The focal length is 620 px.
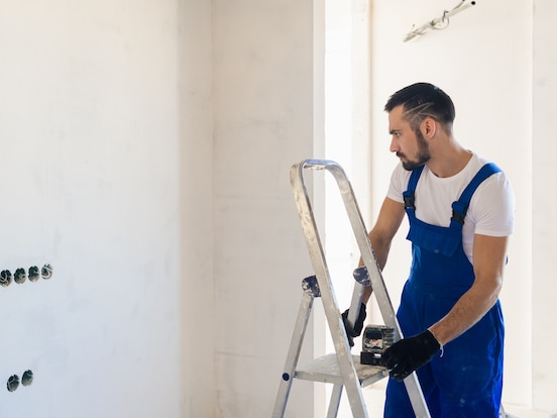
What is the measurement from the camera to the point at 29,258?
192cm

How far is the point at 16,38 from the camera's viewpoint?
1.84 meters

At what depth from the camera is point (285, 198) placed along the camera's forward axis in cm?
288

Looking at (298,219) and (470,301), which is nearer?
(470,301)

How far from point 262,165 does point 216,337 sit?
884 millimetres

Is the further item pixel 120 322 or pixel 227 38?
pixel 227 38

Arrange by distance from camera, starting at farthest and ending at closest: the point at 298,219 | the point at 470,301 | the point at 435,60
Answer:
the point at 435,60
the point at 298,219
the point at 470,301

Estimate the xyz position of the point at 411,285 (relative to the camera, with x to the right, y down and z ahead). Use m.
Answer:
(0.43, 0.25, 2.01)

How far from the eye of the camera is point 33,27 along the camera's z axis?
1909mm

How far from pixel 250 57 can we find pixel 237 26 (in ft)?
0.54

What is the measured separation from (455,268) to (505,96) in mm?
1639

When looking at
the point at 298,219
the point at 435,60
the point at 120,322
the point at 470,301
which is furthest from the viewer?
the point at 435,60

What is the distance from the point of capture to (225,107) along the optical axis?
118 inches

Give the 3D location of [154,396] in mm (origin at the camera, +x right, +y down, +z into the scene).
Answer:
(-524, 793, 2630)

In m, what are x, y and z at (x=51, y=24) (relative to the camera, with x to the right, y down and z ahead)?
(-0.73, -0.59, 1.99)

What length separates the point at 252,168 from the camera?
2948mm

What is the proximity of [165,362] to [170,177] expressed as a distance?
0.81 m

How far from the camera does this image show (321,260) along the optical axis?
1.48m

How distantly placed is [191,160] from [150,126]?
342mm

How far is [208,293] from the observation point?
9.91ft

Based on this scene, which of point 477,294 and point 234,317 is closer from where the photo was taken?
point 477,294

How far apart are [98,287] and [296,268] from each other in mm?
963

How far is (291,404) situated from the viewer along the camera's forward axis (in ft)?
9.45
